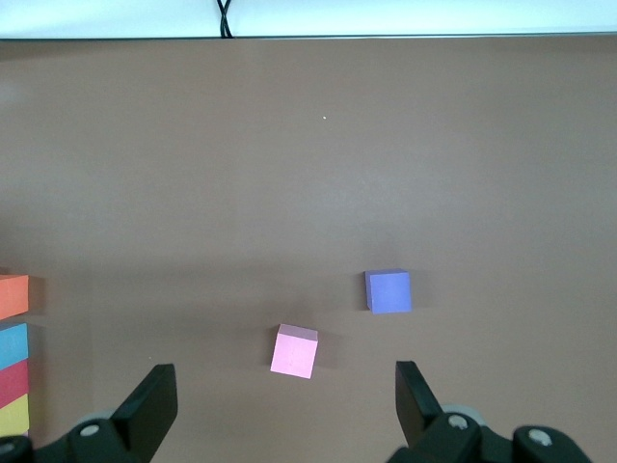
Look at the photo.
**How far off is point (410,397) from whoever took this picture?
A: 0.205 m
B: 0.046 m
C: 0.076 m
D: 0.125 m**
D: 0.125 m

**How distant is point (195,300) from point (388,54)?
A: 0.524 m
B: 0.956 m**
A: 0.524 m

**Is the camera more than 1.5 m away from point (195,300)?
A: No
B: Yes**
A: No

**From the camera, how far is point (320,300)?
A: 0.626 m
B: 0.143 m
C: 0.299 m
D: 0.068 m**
A: 0.626 m

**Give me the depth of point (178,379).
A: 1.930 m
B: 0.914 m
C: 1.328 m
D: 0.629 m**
D: 0.629 m

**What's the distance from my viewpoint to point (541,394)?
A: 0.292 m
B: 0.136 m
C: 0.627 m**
C: 0.627 m

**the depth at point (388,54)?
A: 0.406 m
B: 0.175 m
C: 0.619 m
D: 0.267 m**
C: 0.619 m

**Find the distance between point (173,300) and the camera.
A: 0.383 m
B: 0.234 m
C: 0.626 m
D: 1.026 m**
C: 0.626 m

